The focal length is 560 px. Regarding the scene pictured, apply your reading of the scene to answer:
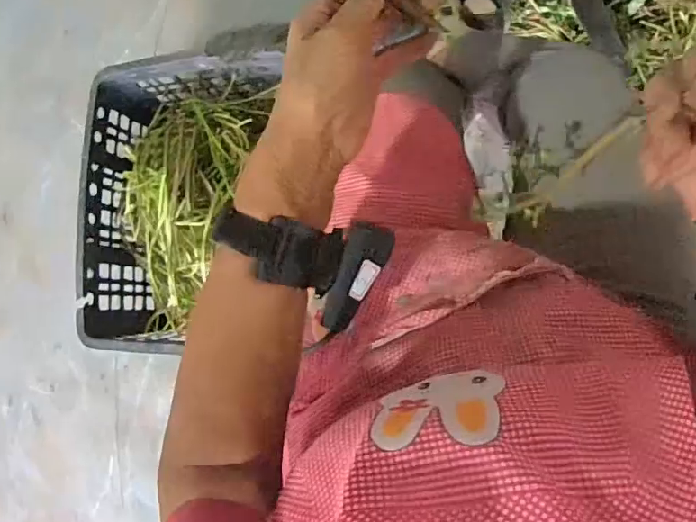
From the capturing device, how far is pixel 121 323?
0.883 meters

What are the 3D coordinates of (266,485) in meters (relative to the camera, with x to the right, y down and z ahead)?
(-0.051, 0.125, 0.293)

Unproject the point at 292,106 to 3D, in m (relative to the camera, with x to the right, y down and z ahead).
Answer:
(-0.033, -0.085, 0.303)

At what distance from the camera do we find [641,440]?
0.675 ft

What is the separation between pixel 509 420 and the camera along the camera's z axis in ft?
0.744

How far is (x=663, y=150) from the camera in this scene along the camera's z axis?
0.750 feet

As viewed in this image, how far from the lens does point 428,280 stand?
389mm

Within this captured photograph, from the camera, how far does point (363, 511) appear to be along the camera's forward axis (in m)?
0.202

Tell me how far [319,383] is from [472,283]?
0.129 metres

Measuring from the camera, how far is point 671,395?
0.218 meters

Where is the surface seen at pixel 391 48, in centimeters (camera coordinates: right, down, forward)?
(2.6, -14.0, 34.8)

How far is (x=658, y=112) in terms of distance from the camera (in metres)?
0.230

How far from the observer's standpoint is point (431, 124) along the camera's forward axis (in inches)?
19.62
